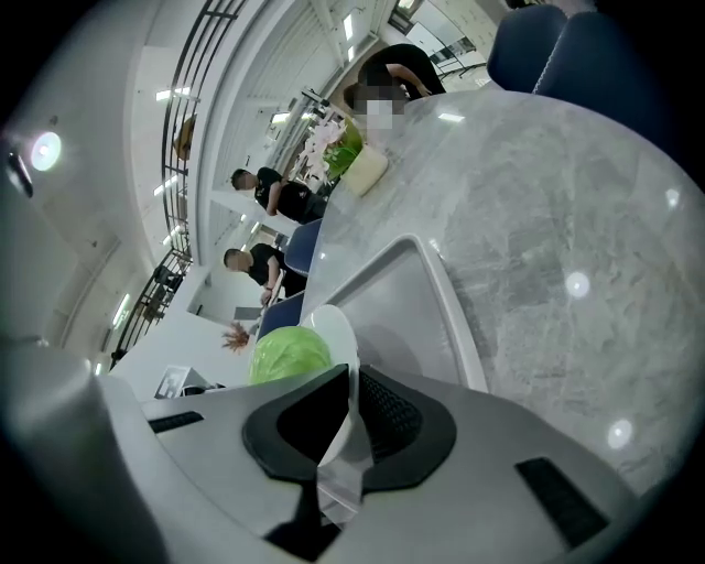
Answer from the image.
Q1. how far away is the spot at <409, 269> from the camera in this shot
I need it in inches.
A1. 7.0 in

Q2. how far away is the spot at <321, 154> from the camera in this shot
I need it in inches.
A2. 12.1 in

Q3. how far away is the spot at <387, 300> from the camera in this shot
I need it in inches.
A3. 7.6 in

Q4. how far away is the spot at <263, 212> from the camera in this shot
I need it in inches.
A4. 101.7 in

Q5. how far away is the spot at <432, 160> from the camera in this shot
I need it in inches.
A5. 8.9 in

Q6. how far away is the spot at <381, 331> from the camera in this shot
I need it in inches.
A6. 7.3 in

